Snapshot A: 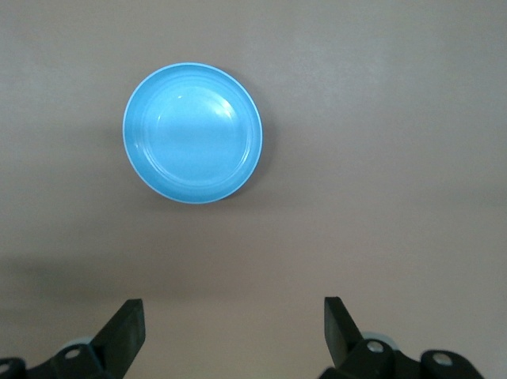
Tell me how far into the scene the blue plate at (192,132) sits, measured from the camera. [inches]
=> Approx. 17.6 inches
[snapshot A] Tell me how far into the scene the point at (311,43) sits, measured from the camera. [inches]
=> Approx. 16.4 inches
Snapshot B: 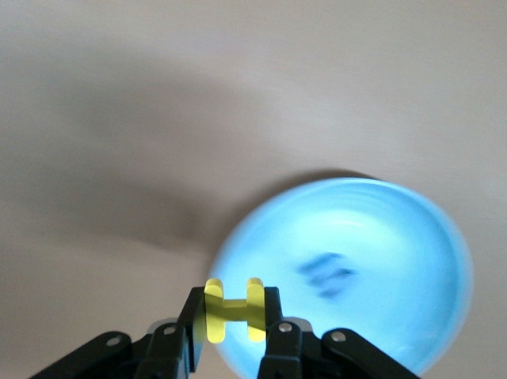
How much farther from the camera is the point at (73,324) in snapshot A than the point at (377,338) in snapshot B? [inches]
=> 11.3 inches
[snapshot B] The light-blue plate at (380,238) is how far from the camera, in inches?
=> Approx. 9.6 inches
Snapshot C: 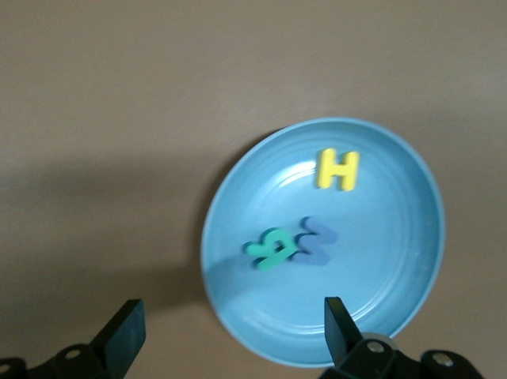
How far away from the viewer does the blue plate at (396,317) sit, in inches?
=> Approx. 10.2 inches
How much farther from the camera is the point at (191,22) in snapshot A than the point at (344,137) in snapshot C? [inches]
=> 6.8 inches
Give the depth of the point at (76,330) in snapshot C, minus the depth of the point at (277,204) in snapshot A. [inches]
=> -10.0 inches
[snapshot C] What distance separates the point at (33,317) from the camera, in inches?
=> Approx. 8.6 inches
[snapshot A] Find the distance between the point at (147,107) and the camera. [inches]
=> Approx. 17.2 inches
